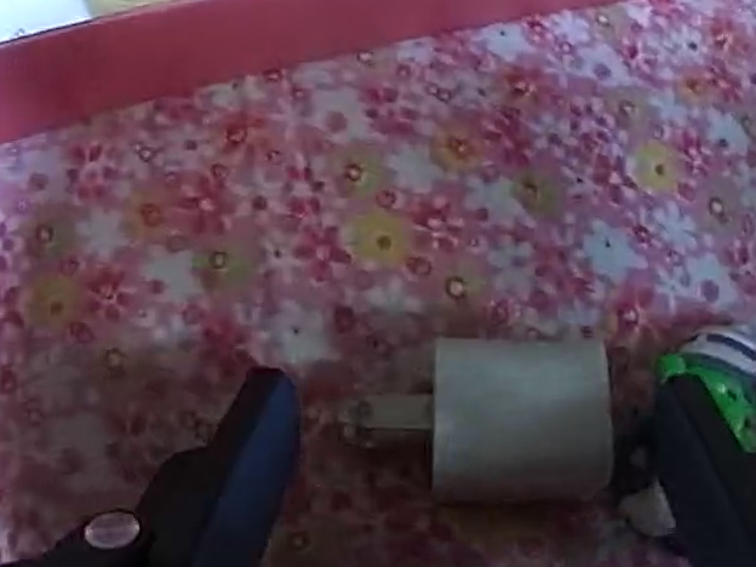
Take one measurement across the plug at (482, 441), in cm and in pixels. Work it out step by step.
Real span ≈ 2.7 cm
Edge pixels: (482, 503), (484, 339)
Span in the image = sqrt((484 - 482)^2 + (503 - 339)^2) = 164 px
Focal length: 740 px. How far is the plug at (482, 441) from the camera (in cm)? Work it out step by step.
Distance = focal length * real span / span in the image = 740 * 2.7 / 164 = 12.2 cm
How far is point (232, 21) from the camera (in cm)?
14.3
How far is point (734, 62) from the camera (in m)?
0.197
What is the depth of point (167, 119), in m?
0.154
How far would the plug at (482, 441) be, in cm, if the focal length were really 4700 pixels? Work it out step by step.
Distance = focal length * real span / span in the image = 4700 * 2.7 / 164 = 77.4 cm
